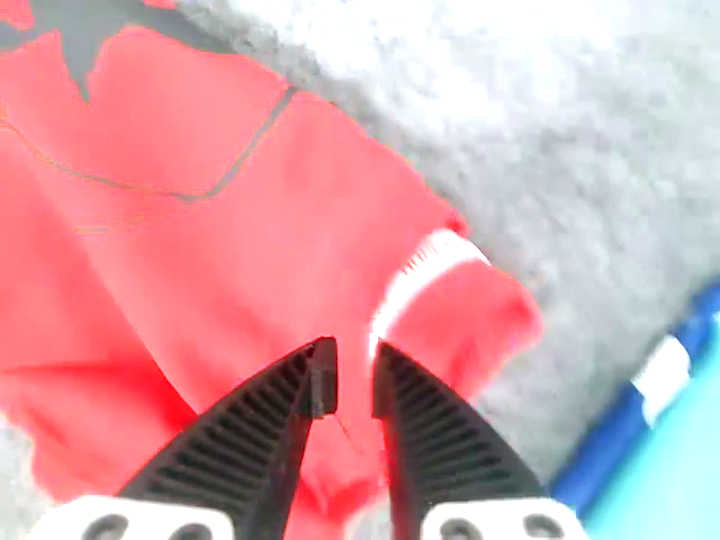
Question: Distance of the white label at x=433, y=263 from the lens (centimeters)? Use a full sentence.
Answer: The distance between the lens and the white label at x=433, y=263 is 16 cm.

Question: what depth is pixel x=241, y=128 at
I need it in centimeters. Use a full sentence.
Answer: In this image, the depth of pixel x=241, y=128 is roughly 15 cm.

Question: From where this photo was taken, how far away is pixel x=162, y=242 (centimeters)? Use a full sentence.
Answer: Seen from the camera, pixel x=162, y=242 lies at a depth of 16 cm.

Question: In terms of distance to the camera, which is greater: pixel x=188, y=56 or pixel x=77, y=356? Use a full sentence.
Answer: For pixel x=188, y=56 versus pixel x=77, y=356, the deeper object is pixel x=77, y=356.

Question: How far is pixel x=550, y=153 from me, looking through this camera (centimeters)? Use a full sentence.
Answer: From where the picture was taken, pixel x=550, y=153 is about 16 cm away.

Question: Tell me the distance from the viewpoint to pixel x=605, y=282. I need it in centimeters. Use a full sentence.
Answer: Pixel x=605, y=282 appears at a camera distance of 18 cm.

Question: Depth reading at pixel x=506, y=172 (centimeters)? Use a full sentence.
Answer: The range from the camera to pixel x=506, y=172 is 16 cm.

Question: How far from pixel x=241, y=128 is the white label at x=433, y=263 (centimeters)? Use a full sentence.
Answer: The vector from the white label at x=433, y=263 to pixel x=241, y=128 has a length of 7 cm.

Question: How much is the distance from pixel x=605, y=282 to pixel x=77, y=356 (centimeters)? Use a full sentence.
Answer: A string stretched from pixel x=605, y=282 to pixel x=77, y=356 would measure 18 cm.

